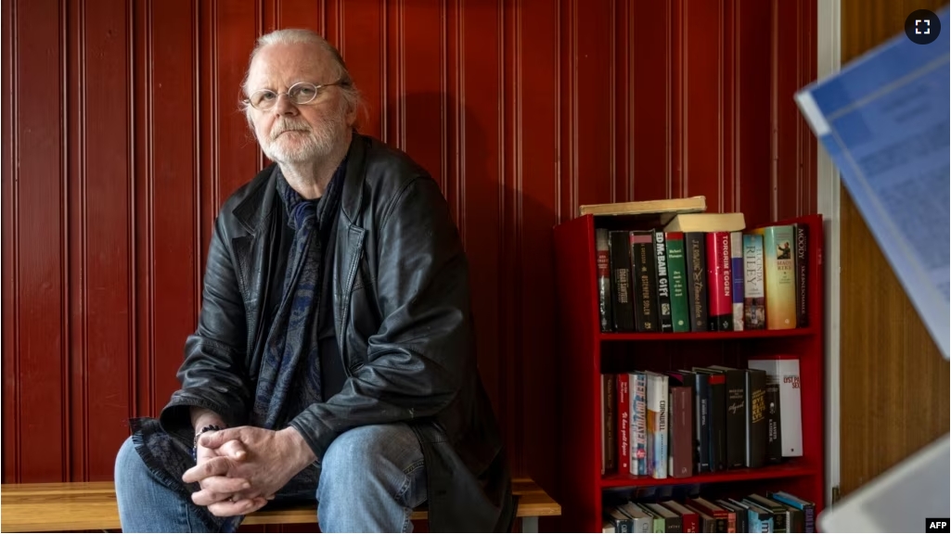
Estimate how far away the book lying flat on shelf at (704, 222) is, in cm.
180.4
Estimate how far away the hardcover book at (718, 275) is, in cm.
179.4
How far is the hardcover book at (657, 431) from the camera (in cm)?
174.3
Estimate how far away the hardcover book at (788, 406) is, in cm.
186.8
